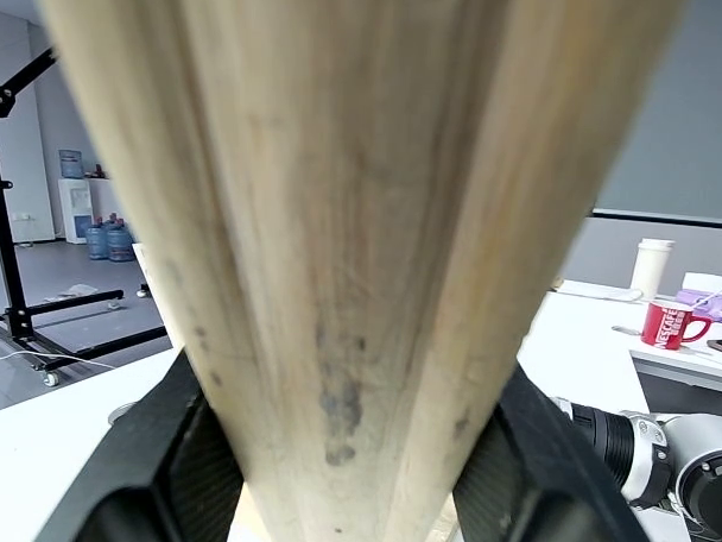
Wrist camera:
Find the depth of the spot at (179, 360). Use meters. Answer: Roughly 0.068 meters
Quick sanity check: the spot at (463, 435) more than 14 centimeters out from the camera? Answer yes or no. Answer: No
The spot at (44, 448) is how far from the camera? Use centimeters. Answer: Roughly 36.0 centimeters
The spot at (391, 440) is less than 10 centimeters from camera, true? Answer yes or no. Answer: Yes
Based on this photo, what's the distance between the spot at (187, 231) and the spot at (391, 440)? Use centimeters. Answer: Roughly 4.5 centimeters
